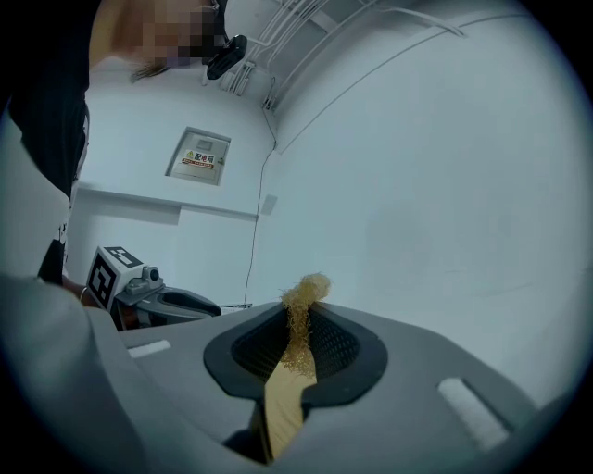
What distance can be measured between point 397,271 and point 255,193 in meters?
1.109

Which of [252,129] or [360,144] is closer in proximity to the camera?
[360,144]

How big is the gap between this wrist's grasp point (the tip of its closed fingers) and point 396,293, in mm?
449

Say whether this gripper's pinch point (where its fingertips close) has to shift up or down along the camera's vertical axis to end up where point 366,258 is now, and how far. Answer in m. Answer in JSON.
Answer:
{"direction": "down", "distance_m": 0.041}

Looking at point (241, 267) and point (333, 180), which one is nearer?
point (333, 180)

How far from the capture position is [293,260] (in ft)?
2.705

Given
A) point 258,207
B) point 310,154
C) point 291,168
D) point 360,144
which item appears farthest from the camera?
point 258,207

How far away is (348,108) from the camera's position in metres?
0.586

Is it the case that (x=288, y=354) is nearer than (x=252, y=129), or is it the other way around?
(x=288, y=354)

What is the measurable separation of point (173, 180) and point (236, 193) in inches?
19.54

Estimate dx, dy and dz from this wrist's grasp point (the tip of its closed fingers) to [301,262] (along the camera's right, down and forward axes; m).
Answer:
(0.020, 0.109, 0.660)

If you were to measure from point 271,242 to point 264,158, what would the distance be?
31.48 inches

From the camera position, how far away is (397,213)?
41.0 centimetres

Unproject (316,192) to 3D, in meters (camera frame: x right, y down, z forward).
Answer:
(0.093, -0.225, 0.742)

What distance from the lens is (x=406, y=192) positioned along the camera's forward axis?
0.385 m

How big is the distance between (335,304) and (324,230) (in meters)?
0.337

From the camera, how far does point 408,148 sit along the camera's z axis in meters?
0.370

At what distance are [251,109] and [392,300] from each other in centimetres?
198.6

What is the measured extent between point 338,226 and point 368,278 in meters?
0.250

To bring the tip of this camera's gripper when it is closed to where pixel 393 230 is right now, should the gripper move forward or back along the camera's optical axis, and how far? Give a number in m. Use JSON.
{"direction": "forward", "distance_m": 0.311}

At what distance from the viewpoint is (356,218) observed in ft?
1.769

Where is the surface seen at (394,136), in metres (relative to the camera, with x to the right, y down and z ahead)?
(0.360, -0.367, 0.407)

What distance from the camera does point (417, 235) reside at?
352 mm

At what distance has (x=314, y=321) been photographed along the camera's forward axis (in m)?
0.088

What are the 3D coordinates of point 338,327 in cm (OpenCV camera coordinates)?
(2.2, 5.1, 6.7)

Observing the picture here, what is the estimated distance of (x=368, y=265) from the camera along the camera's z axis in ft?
1.566

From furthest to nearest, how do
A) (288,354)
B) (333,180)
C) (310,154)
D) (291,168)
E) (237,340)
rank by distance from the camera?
(291,168), (310,154), (333,180), (288,354), (237,340)
